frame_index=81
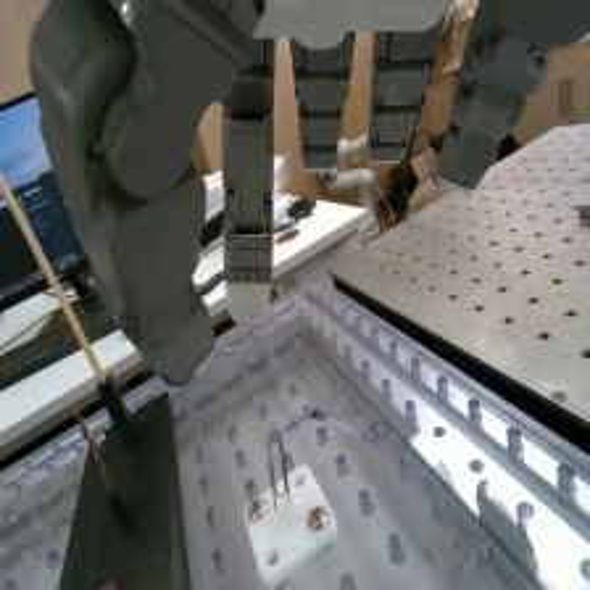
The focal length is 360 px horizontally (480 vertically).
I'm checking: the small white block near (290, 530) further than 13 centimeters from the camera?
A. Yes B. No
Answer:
A
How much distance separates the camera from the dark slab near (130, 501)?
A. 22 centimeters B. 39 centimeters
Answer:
A
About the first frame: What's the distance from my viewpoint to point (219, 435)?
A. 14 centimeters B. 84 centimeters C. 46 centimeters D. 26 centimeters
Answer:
D
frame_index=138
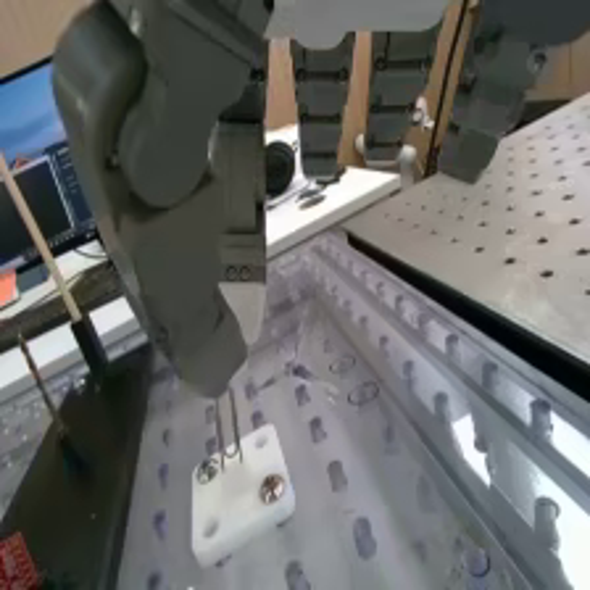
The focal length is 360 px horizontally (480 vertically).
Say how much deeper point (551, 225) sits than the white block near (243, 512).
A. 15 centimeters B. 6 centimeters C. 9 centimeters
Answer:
C
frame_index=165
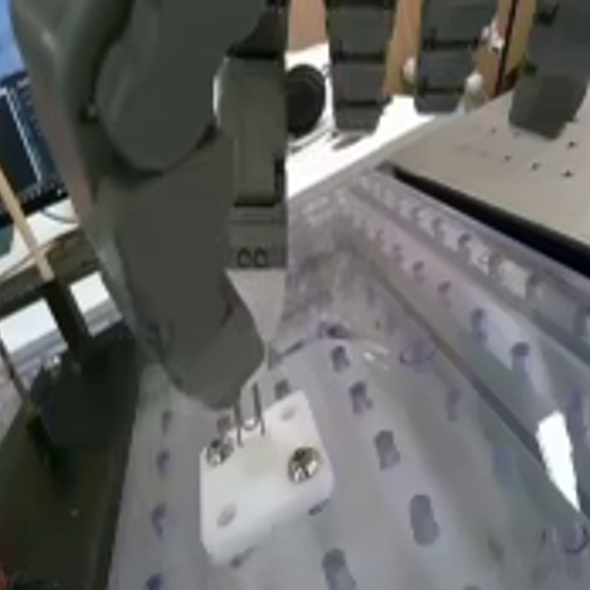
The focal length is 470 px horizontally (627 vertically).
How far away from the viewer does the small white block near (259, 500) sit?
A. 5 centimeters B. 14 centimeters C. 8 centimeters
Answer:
B
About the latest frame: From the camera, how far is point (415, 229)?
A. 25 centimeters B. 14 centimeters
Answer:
A
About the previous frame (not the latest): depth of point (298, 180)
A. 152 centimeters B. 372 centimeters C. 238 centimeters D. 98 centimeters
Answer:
D
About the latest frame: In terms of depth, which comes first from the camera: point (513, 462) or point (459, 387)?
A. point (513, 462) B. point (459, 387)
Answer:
A
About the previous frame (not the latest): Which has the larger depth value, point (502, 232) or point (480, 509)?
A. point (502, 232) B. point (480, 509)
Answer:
A
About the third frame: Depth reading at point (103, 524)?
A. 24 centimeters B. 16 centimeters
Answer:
B
